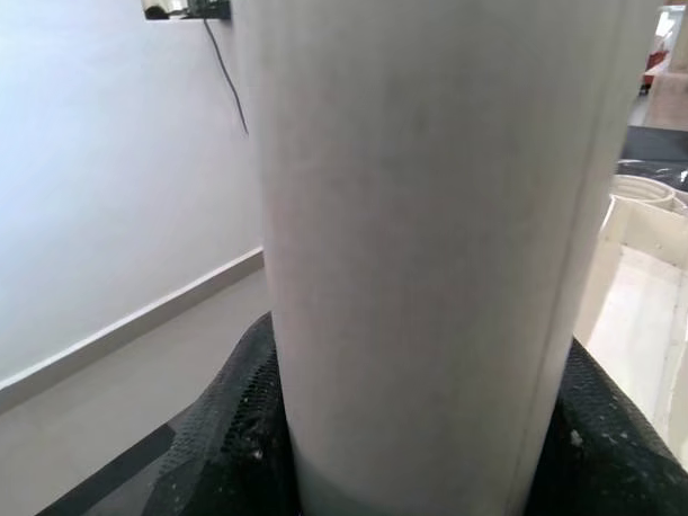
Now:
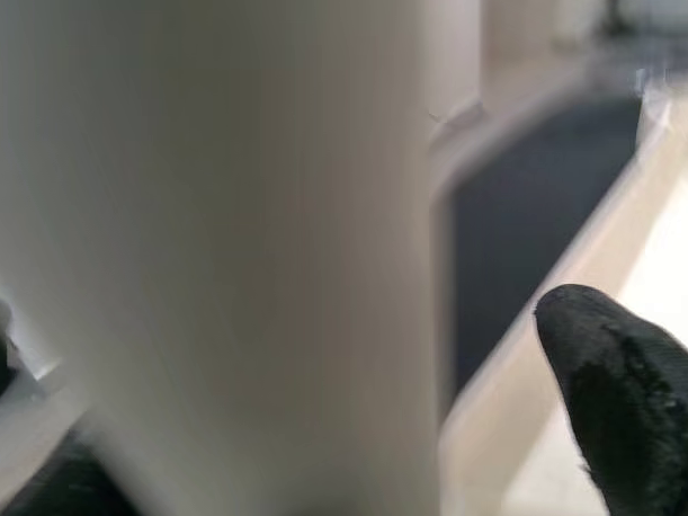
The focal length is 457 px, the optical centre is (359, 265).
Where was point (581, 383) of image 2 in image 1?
on the gripper
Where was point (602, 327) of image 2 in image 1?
on the gripper
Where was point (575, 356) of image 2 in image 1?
on the gripper
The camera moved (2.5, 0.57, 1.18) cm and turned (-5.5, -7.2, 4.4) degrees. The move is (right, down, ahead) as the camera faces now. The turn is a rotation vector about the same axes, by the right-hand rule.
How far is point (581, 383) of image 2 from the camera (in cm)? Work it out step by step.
Match in image 1: it moves with the camera, so can't triangulate
Depth ≈ 7.5 cm
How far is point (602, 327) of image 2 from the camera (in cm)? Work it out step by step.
Match in image 1: it moves with the camera, so can't triangulate
Depth ≈ 7.2 cm
